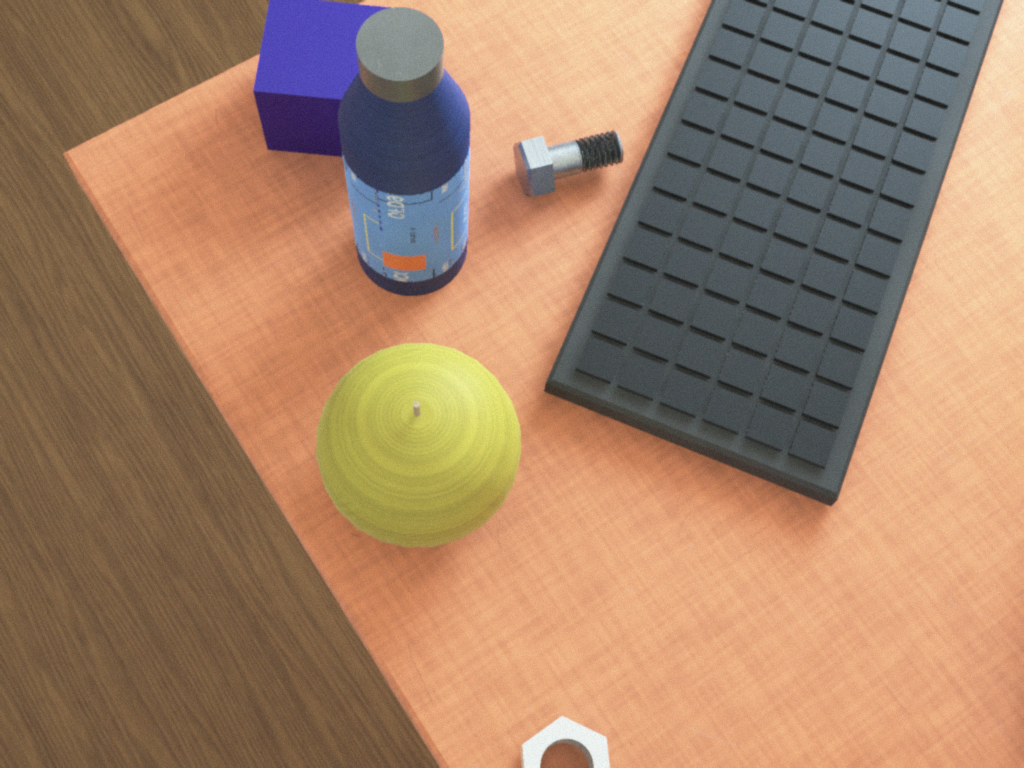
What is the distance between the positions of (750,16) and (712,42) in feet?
0.074

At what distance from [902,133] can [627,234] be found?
0.138 meters

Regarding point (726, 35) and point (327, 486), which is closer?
point (327, 486)

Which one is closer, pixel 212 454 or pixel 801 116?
pixel 801 116

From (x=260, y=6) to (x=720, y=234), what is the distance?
99.6cm

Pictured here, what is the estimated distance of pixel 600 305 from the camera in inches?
22.48

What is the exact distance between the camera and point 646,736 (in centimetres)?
52.1

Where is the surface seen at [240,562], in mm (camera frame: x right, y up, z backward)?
(-251, -165, -1226)

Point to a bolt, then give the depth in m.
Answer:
[563, 159], 0.590 m

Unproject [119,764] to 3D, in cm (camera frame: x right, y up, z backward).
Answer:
(-34.3, -33.2, -115.7)

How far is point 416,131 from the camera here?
0.472 meters

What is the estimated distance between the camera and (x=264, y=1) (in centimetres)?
144.8

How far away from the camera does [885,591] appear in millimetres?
546

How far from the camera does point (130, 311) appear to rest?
1310 millimetres

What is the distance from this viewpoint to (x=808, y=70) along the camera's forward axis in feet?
2.019

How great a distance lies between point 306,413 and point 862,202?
26.3cm

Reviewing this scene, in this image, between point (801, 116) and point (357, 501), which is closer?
point (357, 501)

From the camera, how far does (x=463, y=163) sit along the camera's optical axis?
1.657 ft
